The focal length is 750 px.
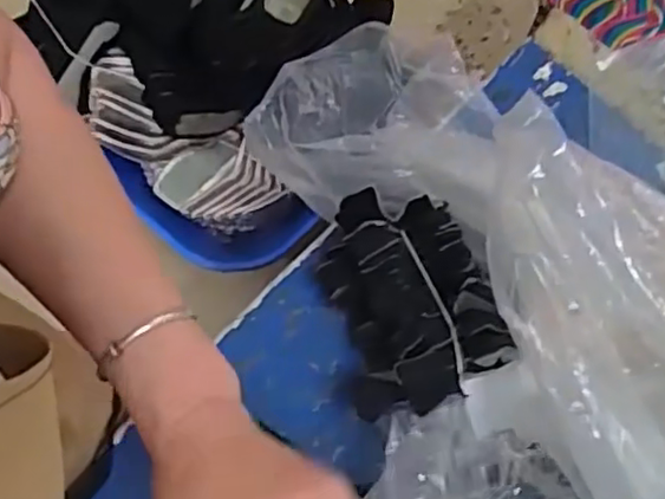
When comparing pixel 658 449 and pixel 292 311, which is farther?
pixel 292 311

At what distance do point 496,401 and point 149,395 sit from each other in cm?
32.9

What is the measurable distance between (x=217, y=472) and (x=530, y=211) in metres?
0.215

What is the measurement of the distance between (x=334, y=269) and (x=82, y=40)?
2.356 feet

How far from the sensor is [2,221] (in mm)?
333

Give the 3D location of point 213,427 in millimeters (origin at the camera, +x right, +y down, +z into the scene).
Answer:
(-53, 79, 333)

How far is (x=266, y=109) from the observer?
60.1 cm

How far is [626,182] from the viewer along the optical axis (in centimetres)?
49.1

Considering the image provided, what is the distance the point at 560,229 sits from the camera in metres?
0.401

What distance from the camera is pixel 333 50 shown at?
60.6cm

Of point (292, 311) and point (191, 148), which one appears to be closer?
point (292, 311)

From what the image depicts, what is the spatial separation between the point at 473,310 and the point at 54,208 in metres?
0.276

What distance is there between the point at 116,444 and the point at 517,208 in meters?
0.353

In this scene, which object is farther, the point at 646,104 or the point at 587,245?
the point at 646,104

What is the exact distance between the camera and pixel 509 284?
1.401 ft

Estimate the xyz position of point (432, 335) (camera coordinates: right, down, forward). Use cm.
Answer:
(6.9, 5.9, 51.6)

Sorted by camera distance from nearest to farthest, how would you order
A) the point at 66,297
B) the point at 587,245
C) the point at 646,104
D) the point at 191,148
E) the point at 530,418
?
1. the point at 66,297
2. the point at 587,245
3. the point at 530,418
4. the point at 646,104
5. the point at 191,148

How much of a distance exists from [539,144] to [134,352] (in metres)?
0.230

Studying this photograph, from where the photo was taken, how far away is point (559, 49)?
2.201 feet

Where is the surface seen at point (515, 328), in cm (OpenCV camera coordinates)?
(10.5, 4.5, 43.5)

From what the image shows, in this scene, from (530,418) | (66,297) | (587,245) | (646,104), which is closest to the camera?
(66,297)

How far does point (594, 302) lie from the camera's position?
40.5 centimetres

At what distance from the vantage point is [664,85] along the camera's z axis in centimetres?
64.9
